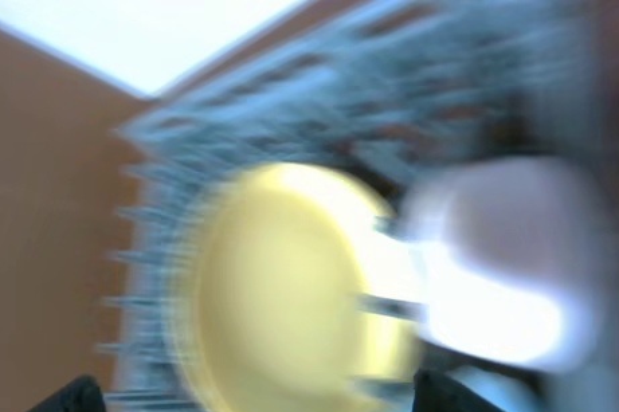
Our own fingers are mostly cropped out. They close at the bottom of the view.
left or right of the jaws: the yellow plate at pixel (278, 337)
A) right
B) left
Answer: A
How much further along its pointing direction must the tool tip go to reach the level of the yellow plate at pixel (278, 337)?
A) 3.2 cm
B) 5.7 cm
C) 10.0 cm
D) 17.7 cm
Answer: D
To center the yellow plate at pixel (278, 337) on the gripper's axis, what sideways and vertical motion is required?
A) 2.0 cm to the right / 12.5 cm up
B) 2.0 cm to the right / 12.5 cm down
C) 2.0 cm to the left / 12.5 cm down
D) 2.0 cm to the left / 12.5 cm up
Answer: B
